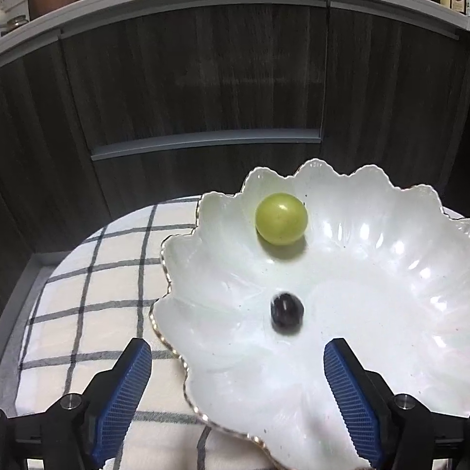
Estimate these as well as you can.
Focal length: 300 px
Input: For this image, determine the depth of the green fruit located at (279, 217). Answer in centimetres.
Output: 25.4 cm.
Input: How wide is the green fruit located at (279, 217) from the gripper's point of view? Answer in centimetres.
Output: 4.7 cm.
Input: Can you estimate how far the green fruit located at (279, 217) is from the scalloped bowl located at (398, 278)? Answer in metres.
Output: 0.133 m.
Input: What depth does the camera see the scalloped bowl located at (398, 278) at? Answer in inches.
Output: 10.3 in.
